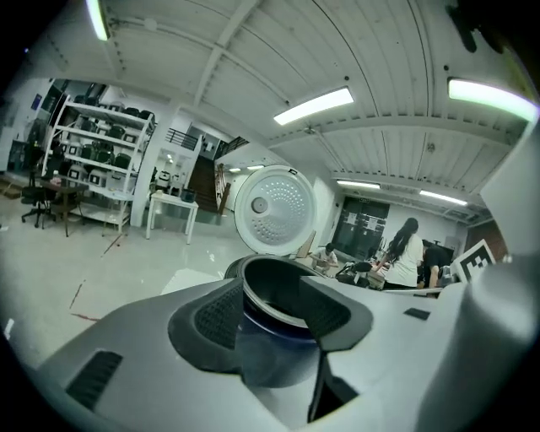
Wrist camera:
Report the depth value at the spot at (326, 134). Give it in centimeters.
198.6 cm
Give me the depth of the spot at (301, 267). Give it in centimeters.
33.3 cm
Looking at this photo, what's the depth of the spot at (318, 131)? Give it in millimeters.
1974 mm
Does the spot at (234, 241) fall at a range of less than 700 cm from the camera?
Yep
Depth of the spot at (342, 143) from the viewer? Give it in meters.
2.268 m
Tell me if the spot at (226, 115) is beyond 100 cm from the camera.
Yep
